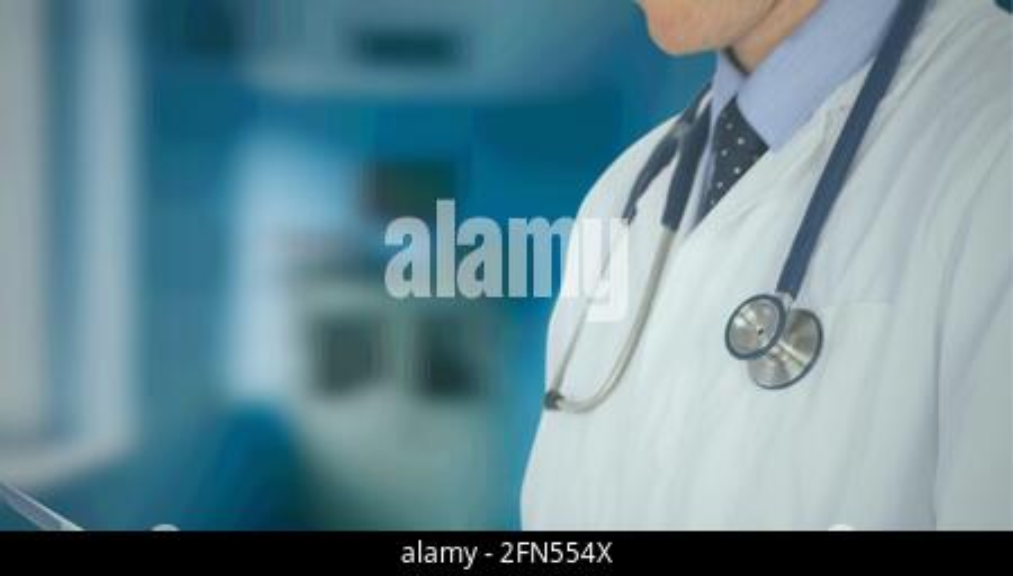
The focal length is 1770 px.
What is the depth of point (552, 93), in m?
1.127
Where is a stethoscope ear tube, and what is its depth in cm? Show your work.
Pixel: (624, 352)
Opposite edges: (563, 410), (674, 232)
Apparent size = sqrt((674 - 563)^2 + (410 - 232)^2) = 210 px
True size: about 13.2 cm
Distance from the camera = focal length * true size / apparent size = 1770 * 13.2 / 210 = 111.3 cm
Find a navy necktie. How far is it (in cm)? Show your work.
Pixel: (730, 154)
Opposite edges: (703, 217), (737, 102)
Apparent size = sqrt((737 - 703)^2 + (217 - 102)^2) = 120 px
True size: about 7.4 cm
Distance from the camera = focal length * true size / apparent size = 1770 * 7.4 / 120 = 109.2 cm
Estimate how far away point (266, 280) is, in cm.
114.0
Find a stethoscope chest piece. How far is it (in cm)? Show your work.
Pixel: (775, 340)
Opposite edges: (734, 311), (809, 367)
Apparent size = sqrt((809 - 734)^2 + (367 - 311)^2) = 94 px
True size: about 5.4 cm
Distance from the camera = focal length * true size / apparent size = 1770 * 5.4 / 94 = 101.7 cm
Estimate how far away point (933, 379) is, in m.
0.998
